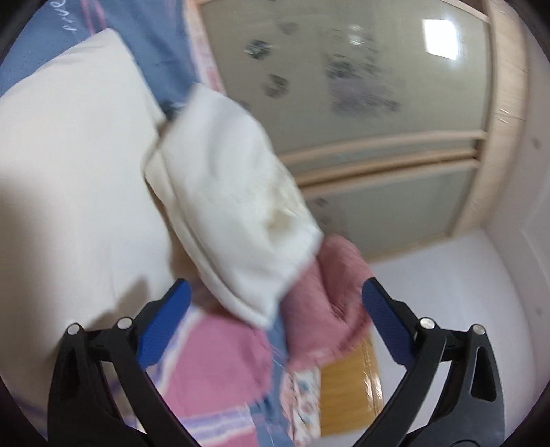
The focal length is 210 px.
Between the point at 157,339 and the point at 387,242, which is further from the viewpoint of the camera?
the point at 387,242

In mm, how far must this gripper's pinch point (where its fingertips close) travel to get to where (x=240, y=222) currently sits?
44

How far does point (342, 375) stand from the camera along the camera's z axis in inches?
37.47

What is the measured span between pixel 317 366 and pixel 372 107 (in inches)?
48.38

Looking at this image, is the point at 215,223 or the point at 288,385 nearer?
the point at 215,223

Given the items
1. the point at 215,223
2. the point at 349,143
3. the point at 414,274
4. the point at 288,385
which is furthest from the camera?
the point at 414,274

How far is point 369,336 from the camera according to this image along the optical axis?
111.0cm

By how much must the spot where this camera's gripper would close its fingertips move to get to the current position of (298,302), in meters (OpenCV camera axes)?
(0.093, 0.307, 0.678)

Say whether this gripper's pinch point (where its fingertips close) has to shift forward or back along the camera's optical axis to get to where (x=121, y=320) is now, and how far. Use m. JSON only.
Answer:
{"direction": "back", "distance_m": 0.068}

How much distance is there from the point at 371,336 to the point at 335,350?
371 millimetres

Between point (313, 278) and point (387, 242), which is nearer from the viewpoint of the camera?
point (313, 278)

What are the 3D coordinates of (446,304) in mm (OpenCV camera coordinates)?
(1292, 649, 1104)

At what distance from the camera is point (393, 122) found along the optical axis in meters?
0.78

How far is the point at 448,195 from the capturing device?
1.09 meters

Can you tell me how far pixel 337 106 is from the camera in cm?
74.0

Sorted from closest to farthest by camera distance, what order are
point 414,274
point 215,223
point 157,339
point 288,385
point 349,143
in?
point 157,339
point 215,223
point 288,385
point 349,143
point 414,274

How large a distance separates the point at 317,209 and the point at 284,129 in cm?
48.7

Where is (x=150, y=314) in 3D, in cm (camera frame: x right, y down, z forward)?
(-5.4, 4.1, 7.2)

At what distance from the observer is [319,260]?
1028mm

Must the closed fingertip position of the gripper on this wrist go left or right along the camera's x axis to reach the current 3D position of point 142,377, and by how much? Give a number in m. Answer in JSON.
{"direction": "left", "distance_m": 0.039}

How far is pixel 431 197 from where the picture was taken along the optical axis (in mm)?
1102

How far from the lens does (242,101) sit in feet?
2.35

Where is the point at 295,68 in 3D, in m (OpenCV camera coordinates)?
(0.072, -0.550, 0.630)

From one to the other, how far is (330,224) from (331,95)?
2.397 ft

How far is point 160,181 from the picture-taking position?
4.98 inches

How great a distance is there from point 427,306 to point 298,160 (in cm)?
138.0

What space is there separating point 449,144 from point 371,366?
1.41 m
